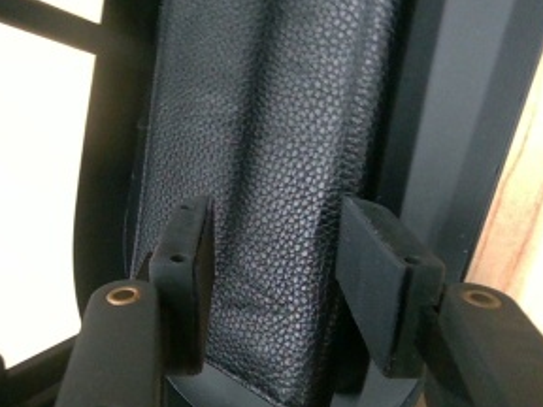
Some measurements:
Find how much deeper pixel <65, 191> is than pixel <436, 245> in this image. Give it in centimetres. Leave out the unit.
10.7
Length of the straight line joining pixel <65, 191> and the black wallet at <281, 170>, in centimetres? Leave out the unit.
16.4
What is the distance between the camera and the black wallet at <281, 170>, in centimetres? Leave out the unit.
13.4
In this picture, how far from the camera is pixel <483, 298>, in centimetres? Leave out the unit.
7.4
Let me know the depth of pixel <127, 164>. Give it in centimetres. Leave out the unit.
18.9
